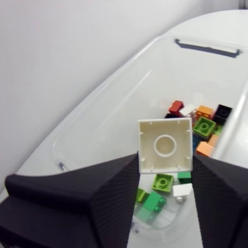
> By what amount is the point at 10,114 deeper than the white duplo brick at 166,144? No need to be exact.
33 cm, approximately.
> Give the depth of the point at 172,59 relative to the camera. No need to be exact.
Close to 32 cm.
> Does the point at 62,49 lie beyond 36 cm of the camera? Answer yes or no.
yes
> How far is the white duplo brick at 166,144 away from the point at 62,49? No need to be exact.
Straight line: 46 cm.
